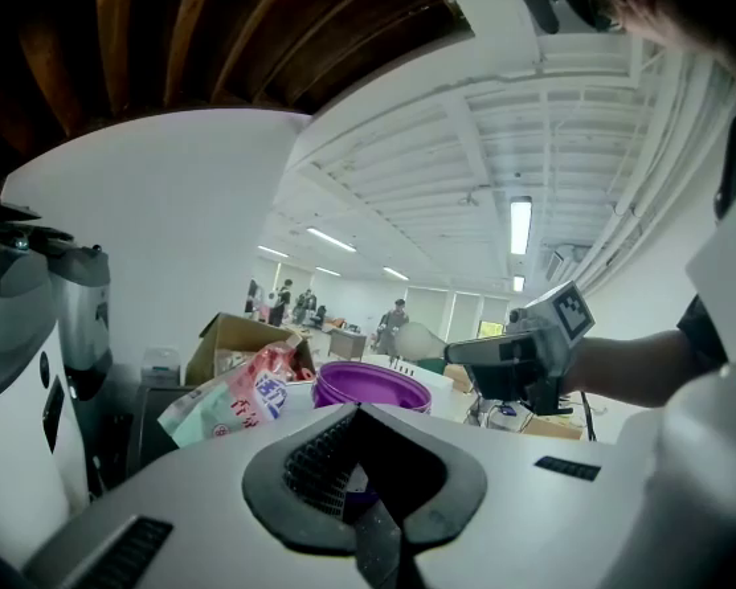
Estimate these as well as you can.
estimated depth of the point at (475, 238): 9.9 feet.
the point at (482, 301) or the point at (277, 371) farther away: The point at (482, 301).
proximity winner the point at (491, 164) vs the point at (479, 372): The point at (479, 372).
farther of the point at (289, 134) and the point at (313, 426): The point at (289, 134).
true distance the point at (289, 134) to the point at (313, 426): 6.1 feet.
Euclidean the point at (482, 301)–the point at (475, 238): 5.9 feet.
